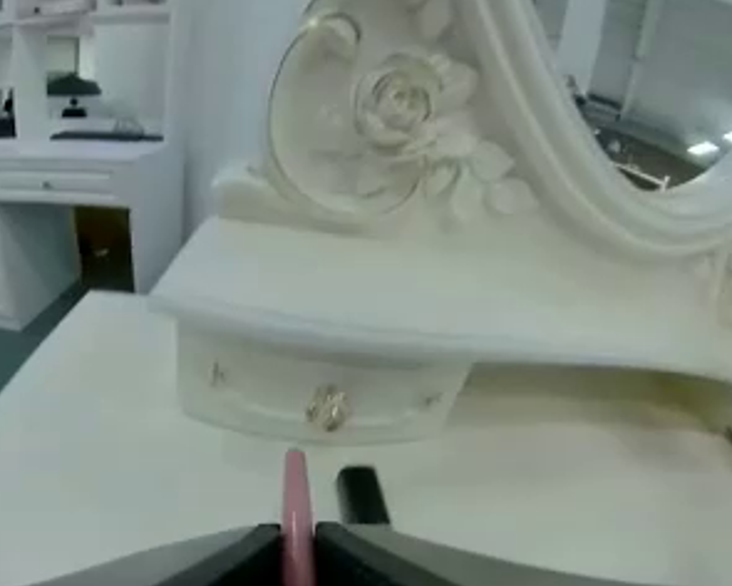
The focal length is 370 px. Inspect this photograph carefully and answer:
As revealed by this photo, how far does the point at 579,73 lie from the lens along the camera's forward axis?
2.426m

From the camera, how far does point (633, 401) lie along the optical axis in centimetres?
36.3

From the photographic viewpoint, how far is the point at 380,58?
0.236 meters

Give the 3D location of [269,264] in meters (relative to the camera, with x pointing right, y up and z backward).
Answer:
(-0.055, 0.017, -0.213)

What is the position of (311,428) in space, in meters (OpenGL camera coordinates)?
(-0.030, -0.079, -0.207)

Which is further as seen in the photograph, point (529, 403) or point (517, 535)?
point (529, 403)

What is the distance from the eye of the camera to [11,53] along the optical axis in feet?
3.373

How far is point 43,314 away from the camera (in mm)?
1326

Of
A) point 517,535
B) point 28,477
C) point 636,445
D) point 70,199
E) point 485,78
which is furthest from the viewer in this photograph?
point 70,199

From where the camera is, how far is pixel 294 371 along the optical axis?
0.619 ft

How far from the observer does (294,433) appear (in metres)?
0.208

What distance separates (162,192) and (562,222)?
4.563ft

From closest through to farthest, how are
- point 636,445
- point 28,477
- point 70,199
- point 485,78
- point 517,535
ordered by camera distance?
1. point 28,477
2. point 517,535
3. point 485,78
4. point 636,445
5. point 70,199

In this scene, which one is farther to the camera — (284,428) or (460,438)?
(460,438)

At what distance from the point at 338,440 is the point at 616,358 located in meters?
0.192

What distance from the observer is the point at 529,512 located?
20.8 cm

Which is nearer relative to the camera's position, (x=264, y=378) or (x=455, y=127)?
(x=264, y=378)

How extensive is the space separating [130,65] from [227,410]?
230.4 centimetres

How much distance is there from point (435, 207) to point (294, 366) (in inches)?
6.87

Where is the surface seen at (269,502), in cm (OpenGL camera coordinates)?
(-4.8, -11.1, -17.3)

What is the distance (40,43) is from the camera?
1.106 meters

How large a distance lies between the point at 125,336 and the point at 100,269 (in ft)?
6.446

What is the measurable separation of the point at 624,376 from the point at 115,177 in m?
1.350
